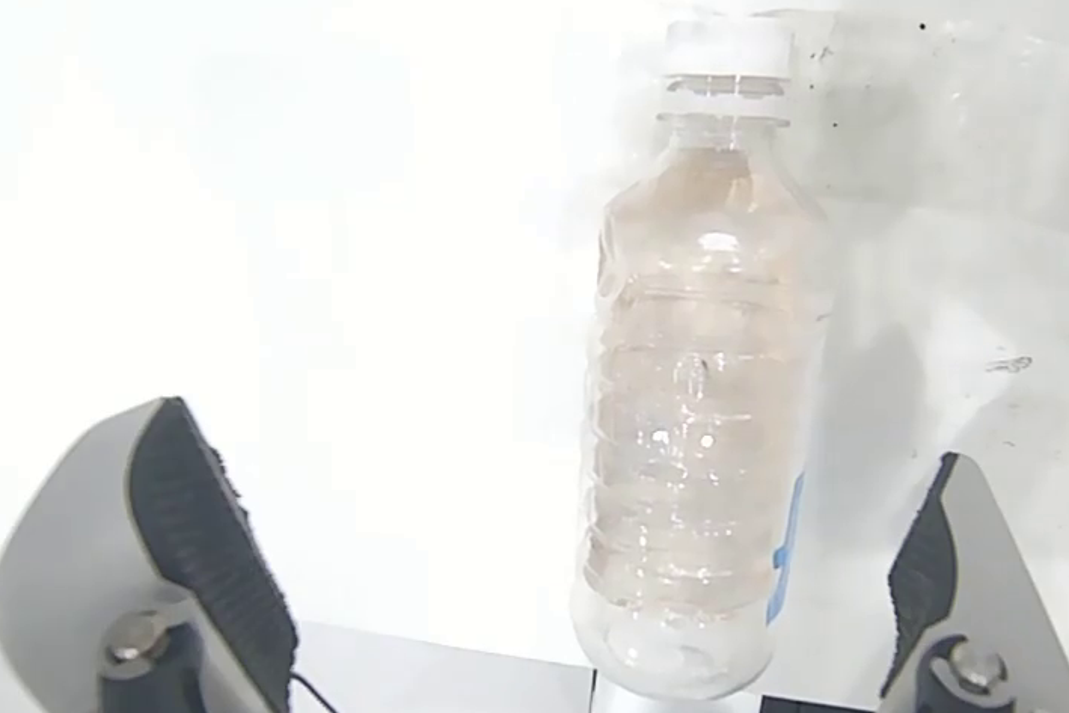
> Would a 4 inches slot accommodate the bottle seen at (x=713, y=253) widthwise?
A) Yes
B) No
A) Yes
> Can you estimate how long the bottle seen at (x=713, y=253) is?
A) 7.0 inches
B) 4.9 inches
A) 7.0 inches
